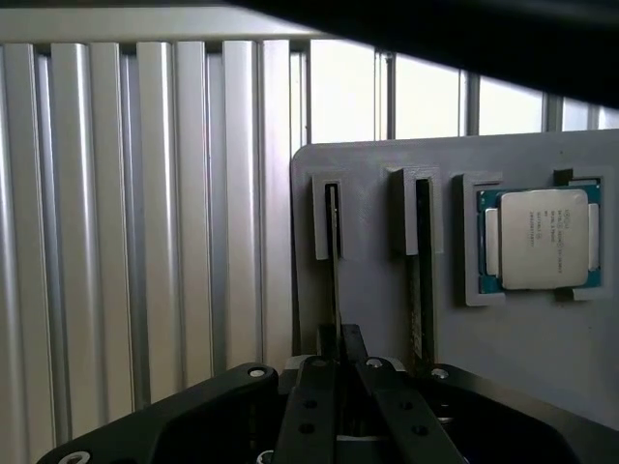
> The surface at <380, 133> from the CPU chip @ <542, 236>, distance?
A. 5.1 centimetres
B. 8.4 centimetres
B. 8.4 centimetres
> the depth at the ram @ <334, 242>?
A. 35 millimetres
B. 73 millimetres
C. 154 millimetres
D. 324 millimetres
C. 154 millimetres
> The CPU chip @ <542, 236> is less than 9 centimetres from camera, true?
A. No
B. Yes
A. No
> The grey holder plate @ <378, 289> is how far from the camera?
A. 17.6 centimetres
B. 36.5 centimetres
A. 17.6 centimetres
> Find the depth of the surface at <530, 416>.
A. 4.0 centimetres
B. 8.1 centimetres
B. 8.1 centimetres
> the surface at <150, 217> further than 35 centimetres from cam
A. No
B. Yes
A. No
